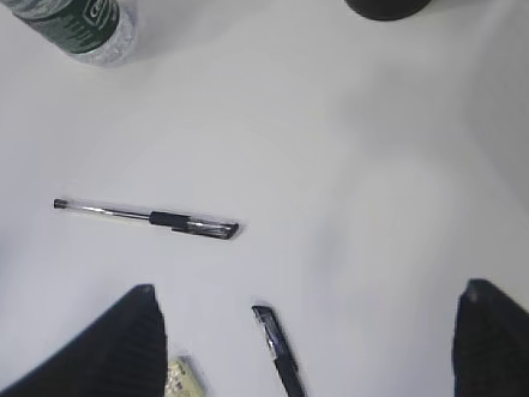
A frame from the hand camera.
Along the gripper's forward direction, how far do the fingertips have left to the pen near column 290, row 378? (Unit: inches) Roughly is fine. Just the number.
8

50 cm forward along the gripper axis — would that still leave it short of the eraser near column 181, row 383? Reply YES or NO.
NO

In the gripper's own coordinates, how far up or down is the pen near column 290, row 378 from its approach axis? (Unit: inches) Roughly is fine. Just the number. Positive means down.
8

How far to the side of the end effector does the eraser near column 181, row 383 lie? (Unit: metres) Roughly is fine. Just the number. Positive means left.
0.08

